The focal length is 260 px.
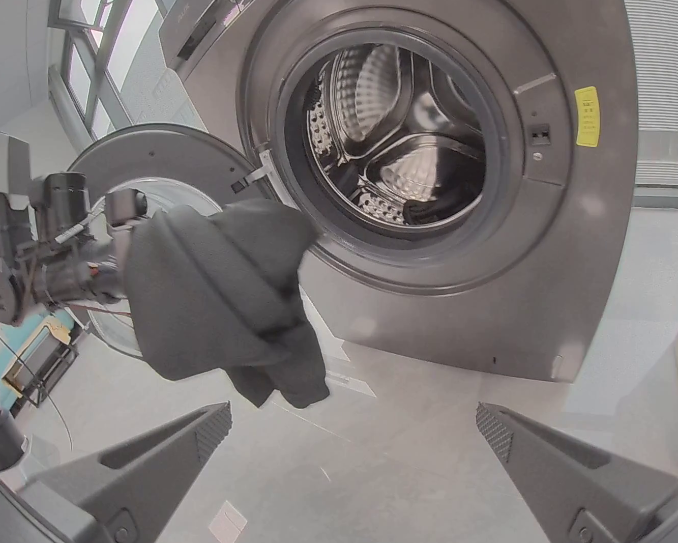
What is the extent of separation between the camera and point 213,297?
150 millimetres

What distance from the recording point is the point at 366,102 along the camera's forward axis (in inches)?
21.27

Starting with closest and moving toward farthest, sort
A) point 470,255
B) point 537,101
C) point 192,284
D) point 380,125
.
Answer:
point 192,284 → point 537,101 → point 470,255 → point 380,125

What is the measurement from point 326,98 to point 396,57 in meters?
0.196

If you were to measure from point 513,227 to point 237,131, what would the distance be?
43.0cm

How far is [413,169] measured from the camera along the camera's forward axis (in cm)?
59.8

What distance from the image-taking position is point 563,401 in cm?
35.4

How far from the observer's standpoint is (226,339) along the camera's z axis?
0.496 feet

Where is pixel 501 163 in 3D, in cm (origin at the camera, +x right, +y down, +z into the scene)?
(16.5, -11.2, 23.2)

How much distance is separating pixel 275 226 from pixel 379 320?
401 mm

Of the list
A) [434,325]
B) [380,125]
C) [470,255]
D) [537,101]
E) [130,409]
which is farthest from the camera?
[130,409]

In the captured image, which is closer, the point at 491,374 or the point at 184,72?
the point at 184,72

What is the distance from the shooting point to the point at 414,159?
578 mm

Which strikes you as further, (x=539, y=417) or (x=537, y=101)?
(x=539, y=417)

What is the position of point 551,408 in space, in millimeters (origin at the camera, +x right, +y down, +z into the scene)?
(379, 246, 357)

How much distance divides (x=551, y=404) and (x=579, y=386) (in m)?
0.069

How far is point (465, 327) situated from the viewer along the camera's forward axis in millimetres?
421

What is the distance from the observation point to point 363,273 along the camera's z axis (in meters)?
0.491

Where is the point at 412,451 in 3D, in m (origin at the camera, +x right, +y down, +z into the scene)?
(0.134, 0.332, 0.418)

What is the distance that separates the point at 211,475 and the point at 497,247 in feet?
2.680

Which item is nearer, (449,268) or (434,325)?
(449,268)

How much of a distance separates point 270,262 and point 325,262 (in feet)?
1.081

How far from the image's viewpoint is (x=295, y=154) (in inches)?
15.62
